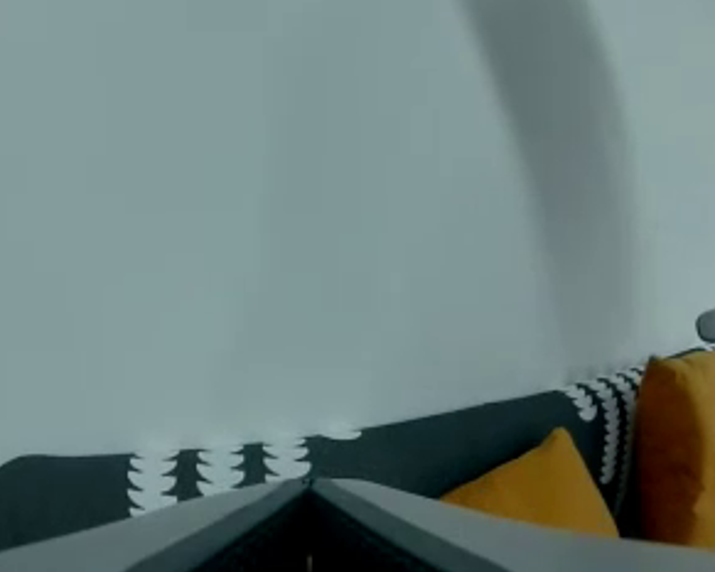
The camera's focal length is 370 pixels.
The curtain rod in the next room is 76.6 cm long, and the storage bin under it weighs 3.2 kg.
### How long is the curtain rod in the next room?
The curtain rod is 76.6 cm long.

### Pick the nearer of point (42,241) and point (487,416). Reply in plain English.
Point (42,241) is closer.

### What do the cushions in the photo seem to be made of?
They seem to be made of soft fabric.

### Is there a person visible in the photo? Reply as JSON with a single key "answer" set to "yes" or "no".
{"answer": "no"}

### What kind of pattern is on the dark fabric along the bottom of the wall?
The dark fabric has rows of white, leaf-like or scalloped shapes on it.

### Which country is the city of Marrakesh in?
Morocco

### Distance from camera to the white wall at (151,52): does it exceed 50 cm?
no

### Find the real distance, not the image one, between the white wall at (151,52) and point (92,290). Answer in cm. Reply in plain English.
I get 22.7 cm.

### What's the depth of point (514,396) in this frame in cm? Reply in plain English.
Maybe 52.3 cm.

